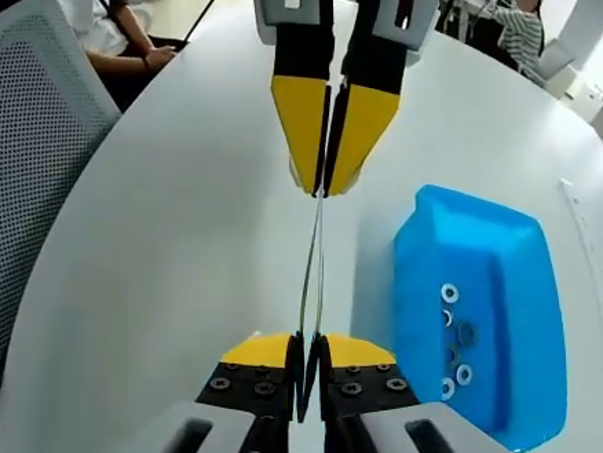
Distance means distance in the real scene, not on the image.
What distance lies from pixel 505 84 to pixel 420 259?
58.3 cm

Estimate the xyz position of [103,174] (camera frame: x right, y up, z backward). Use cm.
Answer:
(-15.8, 3.8, -19.0)

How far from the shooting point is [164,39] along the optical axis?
67.3 centimetres

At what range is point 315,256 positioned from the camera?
7.47 inches

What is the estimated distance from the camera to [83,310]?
0.14 metres

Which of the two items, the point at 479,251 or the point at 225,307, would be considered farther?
the point at 479,251

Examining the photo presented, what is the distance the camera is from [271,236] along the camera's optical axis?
0.19 meters

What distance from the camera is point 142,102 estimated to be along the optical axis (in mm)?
238

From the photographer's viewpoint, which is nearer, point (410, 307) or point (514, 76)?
point (410, 307)

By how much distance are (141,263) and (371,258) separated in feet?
0.50

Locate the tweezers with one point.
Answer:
(314, 254)

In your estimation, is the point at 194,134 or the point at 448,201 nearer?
the point at 448,201

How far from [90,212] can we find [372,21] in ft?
0.70

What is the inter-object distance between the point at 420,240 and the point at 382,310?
0.05 m

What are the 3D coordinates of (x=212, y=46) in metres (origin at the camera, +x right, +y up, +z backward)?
(-0.117, 0.229, -0.310)

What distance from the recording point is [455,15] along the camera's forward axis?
1.53m

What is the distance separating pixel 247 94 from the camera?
265 mm

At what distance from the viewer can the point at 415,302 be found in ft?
0.50
